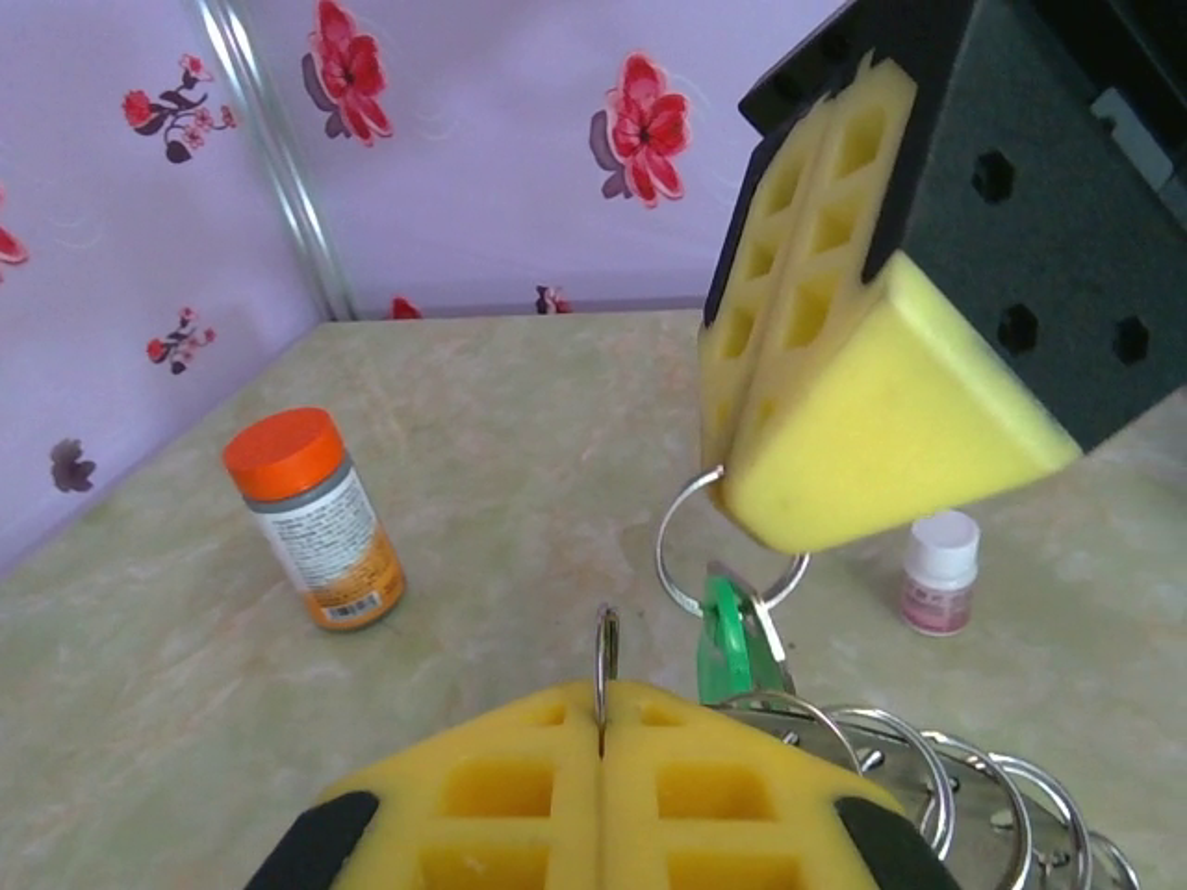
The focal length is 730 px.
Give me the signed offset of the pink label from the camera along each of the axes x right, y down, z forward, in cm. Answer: (14.2, 7.0, 30.5)
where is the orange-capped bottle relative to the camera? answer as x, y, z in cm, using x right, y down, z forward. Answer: (-13.5, 0.9, 32.3)
